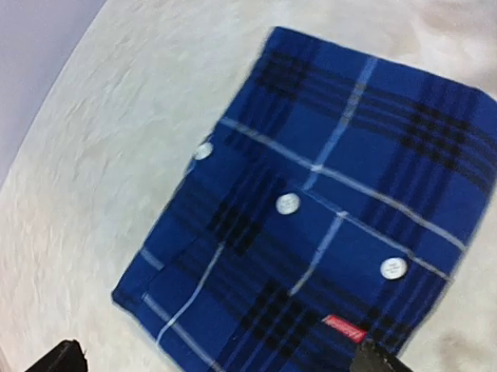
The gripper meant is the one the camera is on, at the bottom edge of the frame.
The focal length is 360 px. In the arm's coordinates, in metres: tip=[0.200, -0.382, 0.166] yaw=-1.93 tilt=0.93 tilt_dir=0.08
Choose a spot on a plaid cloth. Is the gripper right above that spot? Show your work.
Plaid cloth: pixel (260, 296)
Going straight down, the gripper lands at: (322, 336)
Gap right in the image ≈ -0.039 m
Gap up in the image ≈ 0.026 m
Image right, in the arm's axes = (cos(yaw), sin(yaw)) = (cos(-1.93), sin(-1.93)) = (-0.352, -0.936)
Image up, in the arm's axes = (-sin(yaw), cos(yaw)) = (0.936, -0.352)
Move = gap right × image right + gap up × image up = -0.039 × (-0.352, -0.936) + 0.026 × (0.936, -0.352) = (0.038, 0.027) m
New position = tip + move = (0.200, -0.382) + (0.038, 0.027) = (0.238, -0.355) m
Length of the move = √(0.038² + 0.027²) = 0.047 m
Lined up (within 0.02 m)? 0.047 ≥ 0.02, so no
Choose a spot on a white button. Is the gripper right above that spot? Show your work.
White button: pixel (394, 267)
Going straight down, the gripper lands at: (322, 336)
Gap right in the image ≈ 0.044 m
Gap up in the image ≈ 0.036 m
Image right, in the arm's axes = (cos(yaw), sin(yaw)) = (cos(-1.93), sin(-1.93)) = (-0.352, -0.936)
Image up, in the arm's axes = (-sin(yaw), cos(yaw)) = (0.936, -0.352)
Move = gap right × image right + gap up × image up = 0.044 × (-0.352, -0.936) + 0.036 × (0.936, -0.352) = (0.018, -0.054) m
New position = tip + move = (0.200, -0.382) + (0.018, -0.054) = (0.218, -0.436) m
Length of the move = √(0.018² + (-0.054)²) = 0.057 m
Lined up (within 0.02 m)? 0.057 ≥ 0.02, so no
